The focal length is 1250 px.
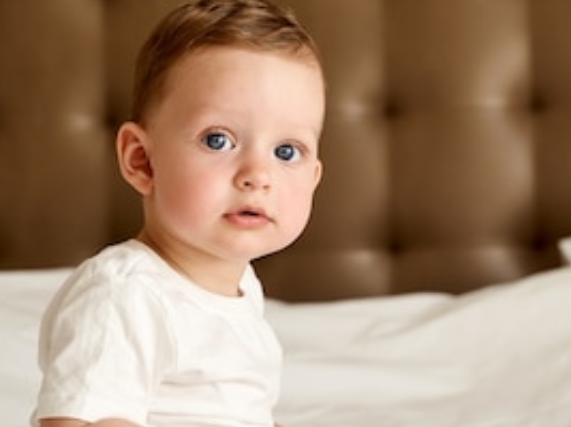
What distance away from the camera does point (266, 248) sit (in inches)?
42.8

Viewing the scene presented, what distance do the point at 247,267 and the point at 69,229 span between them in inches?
42.8

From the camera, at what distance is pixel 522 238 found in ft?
6.98

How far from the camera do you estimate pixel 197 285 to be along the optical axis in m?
1.12

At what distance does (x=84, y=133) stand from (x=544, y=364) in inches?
37.3

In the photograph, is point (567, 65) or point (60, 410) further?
point (567, 65)

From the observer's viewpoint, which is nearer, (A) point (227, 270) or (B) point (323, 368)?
(A) point (227, 270)

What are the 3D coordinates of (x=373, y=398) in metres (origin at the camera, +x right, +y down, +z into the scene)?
(0.12, 0.25, 1.71)

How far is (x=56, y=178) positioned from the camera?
7.32ft

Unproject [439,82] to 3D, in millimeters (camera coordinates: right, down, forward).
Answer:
(263, -225, 2130)

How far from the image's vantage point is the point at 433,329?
1.83 m

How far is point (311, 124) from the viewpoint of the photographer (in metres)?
1.10

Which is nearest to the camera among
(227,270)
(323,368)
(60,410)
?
(60,410)

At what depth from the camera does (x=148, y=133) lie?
1.12 metres

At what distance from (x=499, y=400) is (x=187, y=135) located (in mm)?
768

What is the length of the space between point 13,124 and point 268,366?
1.22m

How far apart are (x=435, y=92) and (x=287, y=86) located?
3.57ft

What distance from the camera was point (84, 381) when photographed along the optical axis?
0.97m

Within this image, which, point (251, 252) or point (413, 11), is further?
point (413, 11)

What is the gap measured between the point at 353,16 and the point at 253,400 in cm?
115

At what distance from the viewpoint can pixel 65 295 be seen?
105cm

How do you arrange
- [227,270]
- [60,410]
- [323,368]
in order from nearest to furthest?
[60,410], [227,270], [323,368]

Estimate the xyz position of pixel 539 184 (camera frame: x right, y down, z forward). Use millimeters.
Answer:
(434, -50, 2114)
